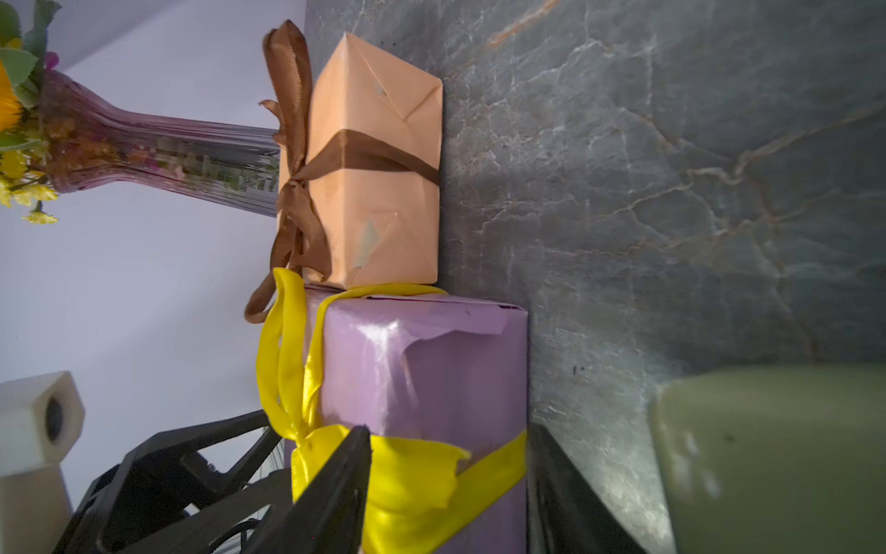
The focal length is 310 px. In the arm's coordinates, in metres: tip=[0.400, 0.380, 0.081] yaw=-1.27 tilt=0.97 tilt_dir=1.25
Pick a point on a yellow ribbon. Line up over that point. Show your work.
Yellow ribbon: pixel (429, 512)
Where the gripper would land: (560, 397)
Error right in the image: about -0.005 m
Error up in the image: about -0.020 m
Image right, in the arm's axes = (cos(yaw), sin(yaw)) = (cos(-1.27), sin(-1.27)) = (0.296, -0.955)
Image up, in the arm's axes = (-sin(yaw), cos(yaw)) = (0.955, 0.296)
Move = error right * image right + error up * image up = -0.005 * (0.296, -0.955) + (-0.020) * (0.955, 0.296) = (-0.021, -0.001) m
Target = tip + move = (0.400, 0.380) + (-0.021, -0.001) = (0.379, 0.379) m
Length of the move = sqrt((-0.021)^2 + (-0.001)^2) = 0.021 m
Lined up to begin with (within 0.02 m)? 0.021 >= 0.02, so no
